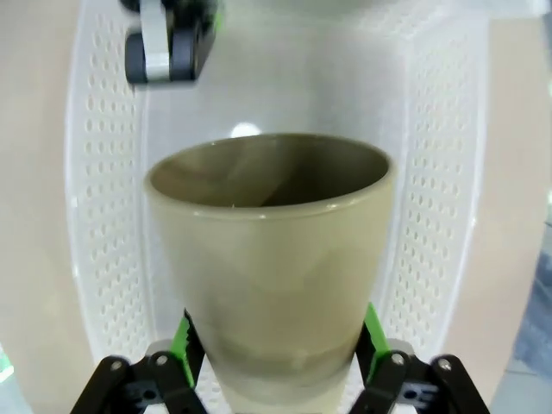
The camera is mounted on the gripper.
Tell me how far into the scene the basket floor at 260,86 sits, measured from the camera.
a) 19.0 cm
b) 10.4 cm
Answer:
a
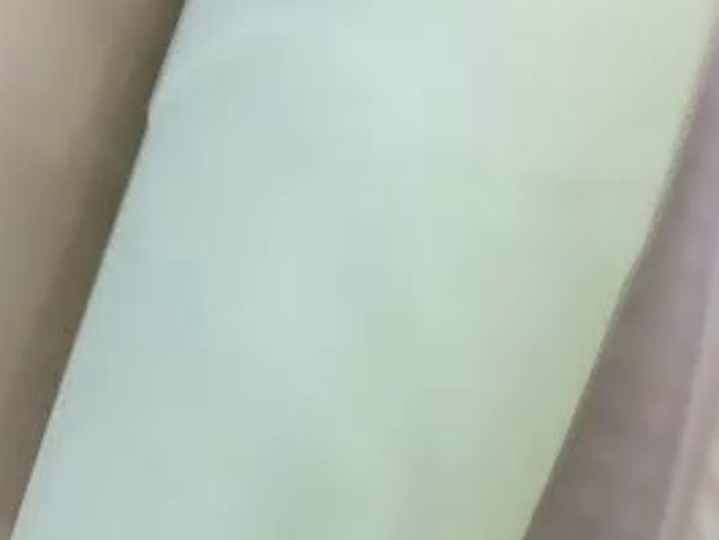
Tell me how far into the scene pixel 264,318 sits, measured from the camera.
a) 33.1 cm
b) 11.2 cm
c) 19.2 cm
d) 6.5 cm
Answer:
b
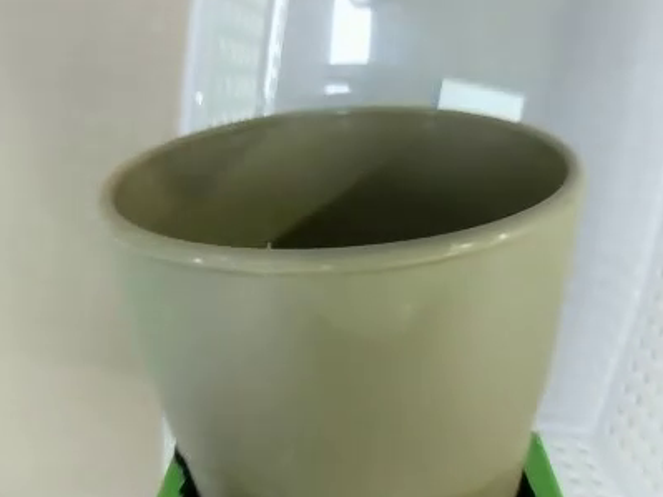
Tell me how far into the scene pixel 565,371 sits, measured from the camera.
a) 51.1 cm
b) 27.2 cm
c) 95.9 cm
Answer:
b
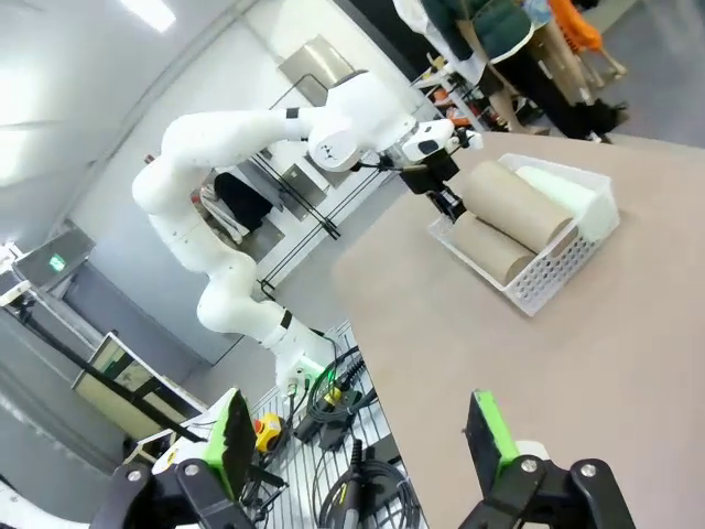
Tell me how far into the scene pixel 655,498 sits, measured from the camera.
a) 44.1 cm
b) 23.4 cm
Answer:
b
